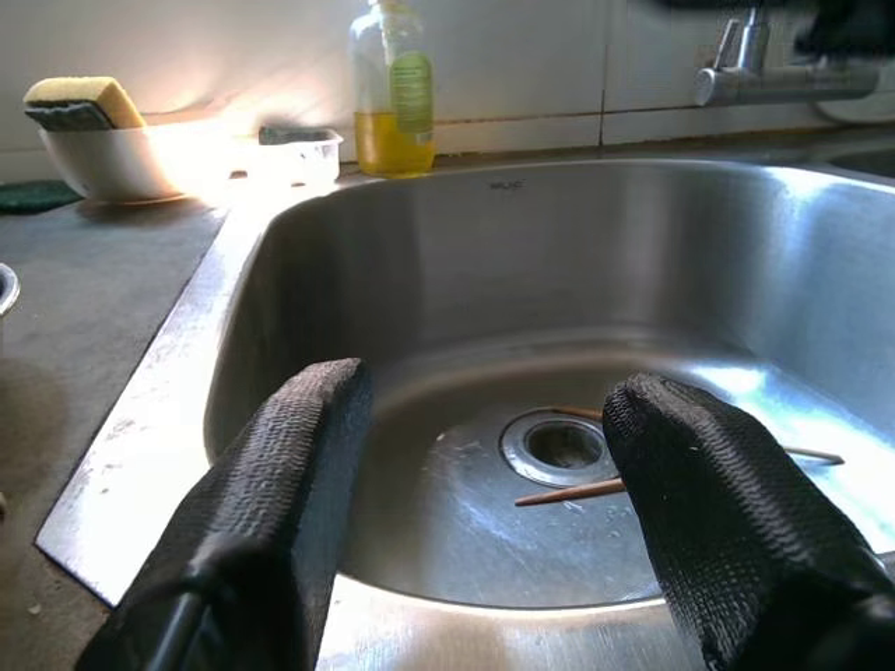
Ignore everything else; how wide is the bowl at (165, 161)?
5.4 cm
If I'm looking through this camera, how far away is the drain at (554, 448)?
48.9 cm
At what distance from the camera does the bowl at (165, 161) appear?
41.9 cm
